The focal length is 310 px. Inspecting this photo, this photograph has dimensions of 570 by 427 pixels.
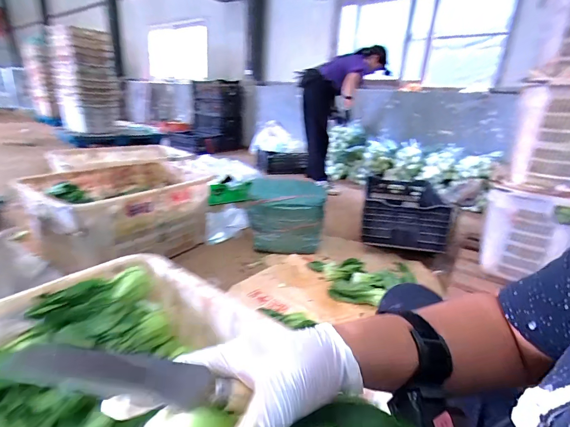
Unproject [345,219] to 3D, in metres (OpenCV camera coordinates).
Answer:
(0.426, 0.041, 2.175)

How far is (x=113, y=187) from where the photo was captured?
1473mm

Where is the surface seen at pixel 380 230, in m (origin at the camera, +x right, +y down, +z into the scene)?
(0.449, 0.081, 1.459)

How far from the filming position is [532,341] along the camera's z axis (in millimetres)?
272

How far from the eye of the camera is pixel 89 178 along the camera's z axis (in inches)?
54.31

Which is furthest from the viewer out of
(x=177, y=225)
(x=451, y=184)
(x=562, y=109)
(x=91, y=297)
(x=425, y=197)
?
(x=451, y=184)

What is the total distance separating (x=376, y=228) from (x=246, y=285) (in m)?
0.663

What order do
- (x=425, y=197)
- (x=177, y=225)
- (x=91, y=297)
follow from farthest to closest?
1. (x=425, y=197)
2. (x=177, y=225)
3. (x=91, y=297)

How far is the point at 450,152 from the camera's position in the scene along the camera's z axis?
248.7 cm

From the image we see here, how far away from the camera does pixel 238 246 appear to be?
151.3 centimetres

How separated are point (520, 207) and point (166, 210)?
4.252 feet

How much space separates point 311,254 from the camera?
1503 millimetres

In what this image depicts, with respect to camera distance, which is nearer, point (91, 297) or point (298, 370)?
point (298, 370)

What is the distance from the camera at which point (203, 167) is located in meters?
2.203

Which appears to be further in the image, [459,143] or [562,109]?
[459,143]

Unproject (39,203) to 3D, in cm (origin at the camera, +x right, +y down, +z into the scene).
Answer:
(-82.7, -3.2, 104.7)

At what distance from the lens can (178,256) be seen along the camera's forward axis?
4.410 ft

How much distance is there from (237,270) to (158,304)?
0.651 metres

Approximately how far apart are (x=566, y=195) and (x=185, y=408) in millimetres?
1244

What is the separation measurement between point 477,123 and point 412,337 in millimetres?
2748

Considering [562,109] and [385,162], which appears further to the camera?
[385,162]

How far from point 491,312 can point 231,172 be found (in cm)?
198.0

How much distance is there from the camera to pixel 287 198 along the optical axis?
1429 millimetres
